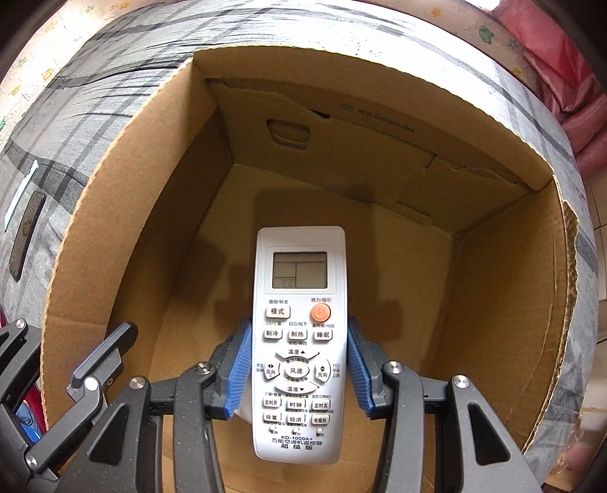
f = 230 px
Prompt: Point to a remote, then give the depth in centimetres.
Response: 300,341, 10.6 centimetres

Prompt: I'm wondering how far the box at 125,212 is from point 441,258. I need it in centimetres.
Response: 21.6

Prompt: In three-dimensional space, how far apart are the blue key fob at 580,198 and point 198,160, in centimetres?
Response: no blue key fob in view

